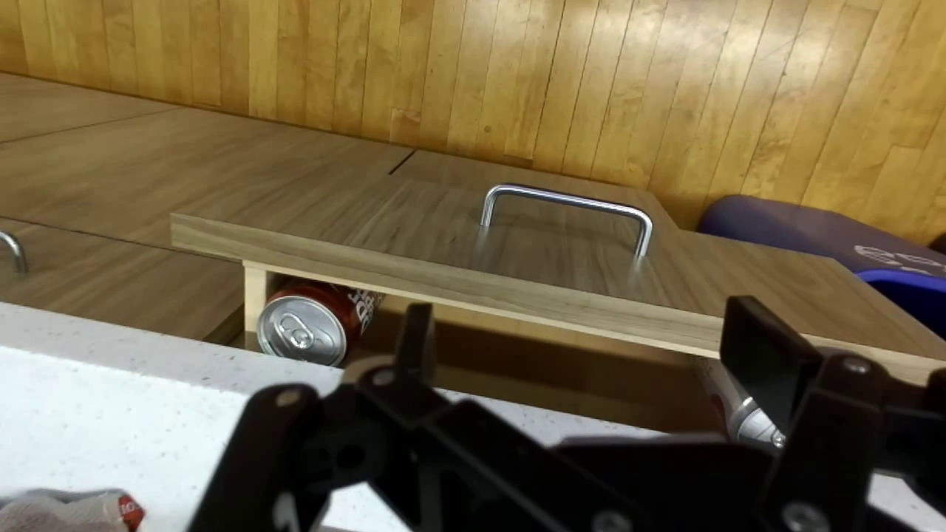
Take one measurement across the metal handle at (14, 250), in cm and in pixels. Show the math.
Real size ~ 3.1 cm
Edges: (5, 233), (25, 272)
Size in pixels = sqrt((25 - 5)**2 + (272 - 233)**2) = 44 px
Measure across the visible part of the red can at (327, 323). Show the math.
Real size ~ 5.7 cm
Edges: (263, 311), (363, 331)
Size in pixels = sqrt((363 - 263)**2 + (331 - 311)**2) = 102 px
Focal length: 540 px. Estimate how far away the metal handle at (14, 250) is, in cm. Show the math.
Depth = focal length * real size / size in pixels = 540 * 3.1 / 44 = 38.0 cm
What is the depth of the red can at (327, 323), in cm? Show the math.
Depth = focal length * real size / size in pixels = 540 * 5.7 / 102 = 30.2 cm
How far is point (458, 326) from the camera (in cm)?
42.0
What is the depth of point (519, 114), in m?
1.027
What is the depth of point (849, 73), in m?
0.947
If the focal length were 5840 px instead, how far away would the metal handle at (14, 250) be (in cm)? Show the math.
Depth = focal length * real size / size in pixels = 5840 * 3.1 / 44 = 411.5 cm
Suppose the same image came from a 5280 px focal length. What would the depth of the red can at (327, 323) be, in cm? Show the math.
Depth = focal length * real size / size in pixels = 5280 * 5.7 / 102 = 295.1 cm
